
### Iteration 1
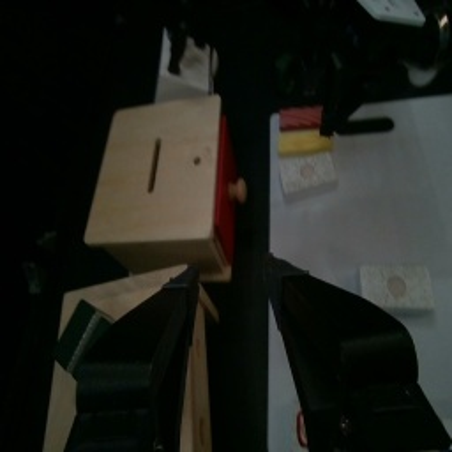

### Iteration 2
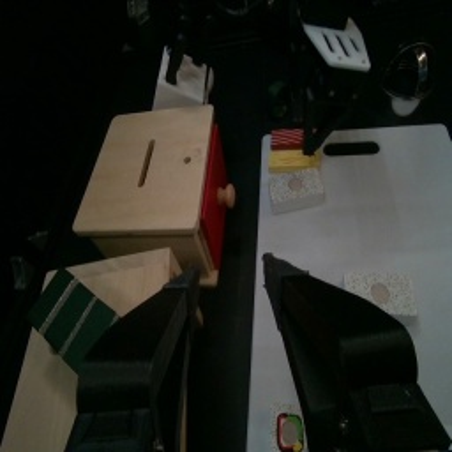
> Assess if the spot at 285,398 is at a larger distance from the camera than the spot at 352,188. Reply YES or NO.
NO.
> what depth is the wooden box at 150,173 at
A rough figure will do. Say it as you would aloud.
Twelve inches.
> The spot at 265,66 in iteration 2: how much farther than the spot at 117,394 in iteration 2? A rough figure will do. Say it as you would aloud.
Eighteen inches.
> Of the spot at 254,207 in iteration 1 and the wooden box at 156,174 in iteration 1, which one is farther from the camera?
The spot at 254,207 in iteration 1.
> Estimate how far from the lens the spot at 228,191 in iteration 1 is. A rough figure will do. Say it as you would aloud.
Thirteen inches.
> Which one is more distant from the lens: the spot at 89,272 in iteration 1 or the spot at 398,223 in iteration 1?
The spot at 89,272 in iteration 1.
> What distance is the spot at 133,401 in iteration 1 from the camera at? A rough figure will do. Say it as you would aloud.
Three inches.
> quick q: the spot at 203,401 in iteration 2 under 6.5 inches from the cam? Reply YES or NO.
NO.
